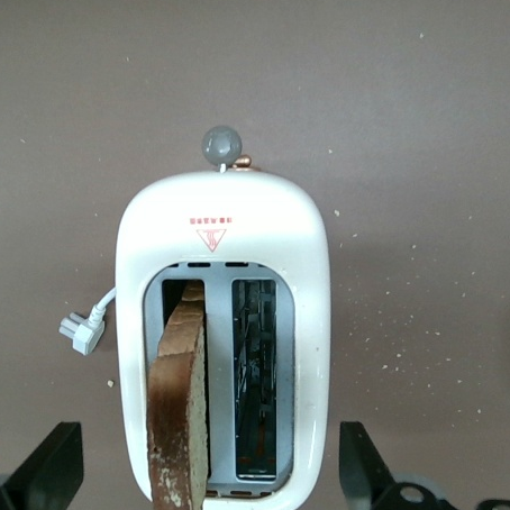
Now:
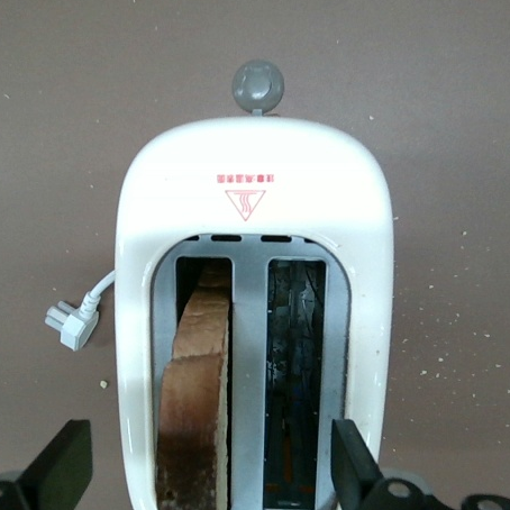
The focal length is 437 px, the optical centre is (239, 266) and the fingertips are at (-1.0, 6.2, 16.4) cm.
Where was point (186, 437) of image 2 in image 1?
[166, 410]
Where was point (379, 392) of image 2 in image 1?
[321, 382]
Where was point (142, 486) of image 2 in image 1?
[137, 448]
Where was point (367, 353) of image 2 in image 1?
[309, 350]
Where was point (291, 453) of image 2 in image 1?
[264, 433]
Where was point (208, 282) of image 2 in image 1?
[189, 297]
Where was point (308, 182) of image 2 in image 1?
[258, 222]
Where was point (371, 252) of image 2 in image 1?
[309, 272]
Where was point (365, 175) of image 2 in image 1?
[302, 215]
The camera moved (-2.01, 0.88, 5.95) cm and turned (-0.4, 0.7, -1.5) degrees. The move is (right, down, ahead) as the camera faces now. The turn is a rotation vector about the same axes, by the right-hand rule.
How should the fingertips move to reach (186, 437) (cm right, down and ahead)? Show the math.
Same point in image 1: (166, 410)
Lens distortion: small
With the camera's turn undone = (166, 410) rotated by (0.4, -0.7, 1.5) degrees = (157, 405)
Parallax in y = 405 − 437 = -32 px
Pixels from centre = 405 − 266 = 139 px
Depth = (focal length × move down − pixels from centre × move ahead) ÷ parallax = (437 × 0.88 − 139 × 5.95) ÷ (-32) = (384.56 − 827.05) ÷ (-32) = -442.49 ÷ (-32) = 13.8 cm
Right of the camera = (x − centre x) × depth ÷ focal length = (186 − 239) × 13.8 ÷ 437 = -1.7 cm
Down from the camera = (y − centre y) × depth ÷ focal length = (437 − 266) × 13.8 ÷ 437 = 5.4 cm
Offset = (right, down, depth) − fingertips = (-1.7, 5.4, 13.8) − (-1.0, 6.2, 16.4) = (-0.7, -0.8, -2.6) cm
Between the fingers? maybe
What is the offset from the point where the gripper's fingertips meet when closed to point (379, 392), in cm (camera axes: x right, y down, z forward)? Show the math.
Same point in image 1: (321, 382)
Lens distortion: small
With the camera's turn undone = (321, 382) rotated by (0.4, -0.7, 1.5) degrees = (312, 381)
Parallax in x = 312 − 379 = -67 px
Pixels from centre = 312 − 239 = 73 px
Depth = (focal length × move right − pixels from centre × move ahead) ÷ parallax = (437 × (-2.01) − 73 × 5.95) ÷ (-67) = (-878.37 − 434.35) ÷ (-67) = -1312.72 ÷ (-67) = 19.6 cm
Right of the camera = (x − centre x) × depth ÷ focal length = (379 − 239) × 19.6 ÷ 437 = 6.3 cm
Down from the camera = (y − centre y) × depth ÷ focal length = (392 − 266) × 19.6 ÷ 437 = 5.7 cm
Offset = (right, down, depth) − fingertips = (6.3, 5.7, 19.6) − (-1.0, 6.2, 16.4) = (7.3, -0.5, 3.2) cm
Between the fingers? no
